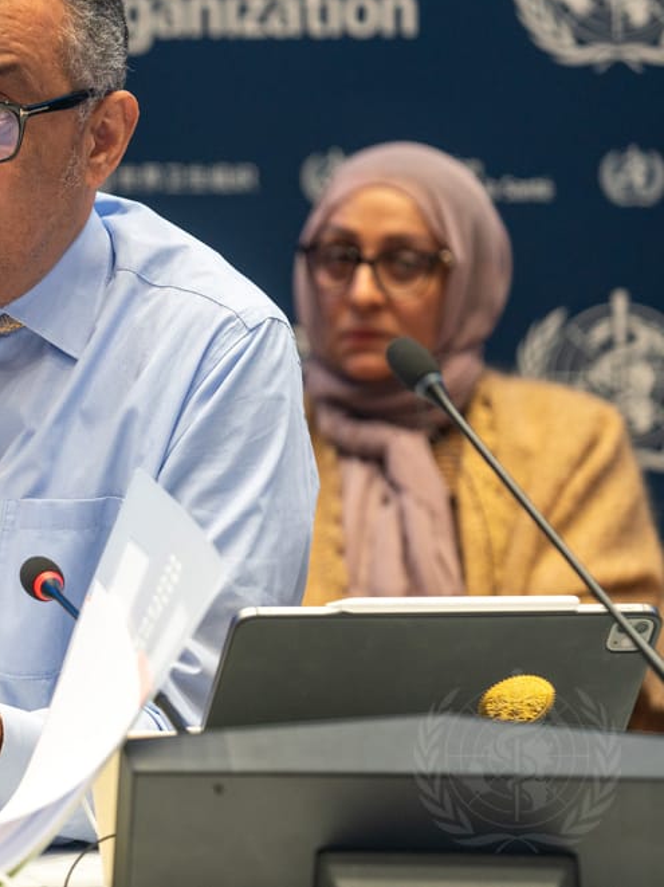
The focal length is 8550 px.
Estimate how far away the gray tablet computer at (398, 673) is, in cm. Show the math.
Opposite edges: (218, 664), (646, 664)
Physical size ≈ 24.1 cm
Size in pixels = 646 - 218 = 428 px
Distance = focal length * physical size / size in pixels = 8550 * 24.1 / 428 = 481.4 cm
